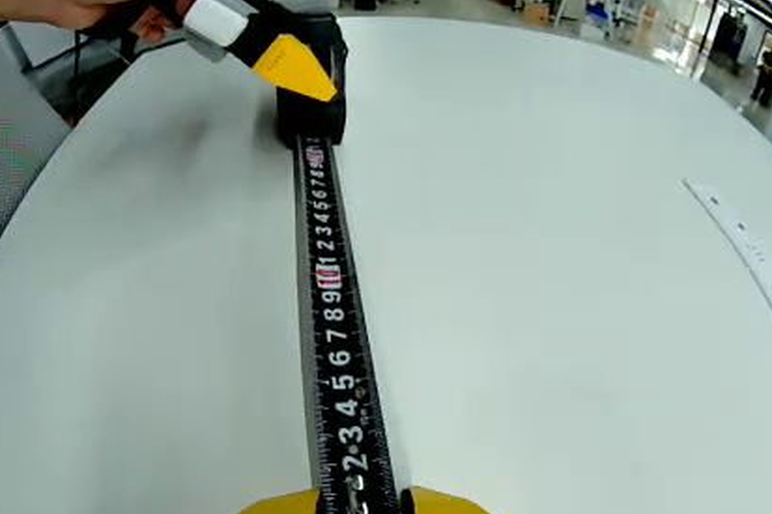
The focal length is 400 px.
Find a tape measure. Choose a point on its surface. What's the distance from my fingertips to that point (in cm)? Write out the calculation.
Where the fingertips would meet: pixel (377, 478), depth ~ 12.5 cm
Tape measure: pixel (357, 490), depth ~ 11.1 cm
Ahead = object depth - fingertip depth = 11.1 - 12.5 = -1.4 cm
Right of the fingertips ~ -0.6 cm
Down from the fingertips ~ -0.3 cm
Distance = sqrt(ahead**2 + right**2 + down**2) = sqrt((-1.4)**2 + (-0.6)**2 + (-0.3)**2) = 1.6 cm
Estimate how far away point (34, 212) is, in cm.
22.4
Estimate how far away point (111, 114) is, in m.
0.32
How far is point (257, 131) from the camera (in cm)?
26.9
